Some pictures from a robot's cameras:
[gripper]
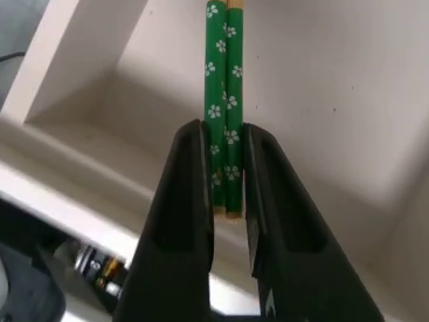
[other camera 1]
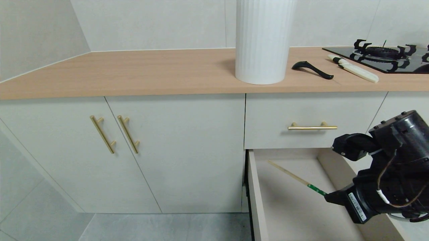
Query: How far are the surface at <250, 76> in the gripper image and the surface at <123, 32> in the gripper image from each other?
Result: Approximately 13.0 cm
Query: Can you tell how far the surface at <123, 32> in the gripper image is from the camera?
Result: Approximately 35.1 cm
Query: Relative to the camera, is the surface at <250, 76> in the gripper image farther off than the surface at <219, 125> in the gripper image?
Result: Yes
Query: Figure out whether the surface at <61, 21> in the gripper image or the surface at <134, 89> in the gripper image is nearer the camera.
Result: The surface at <61, 21> in the gripper image
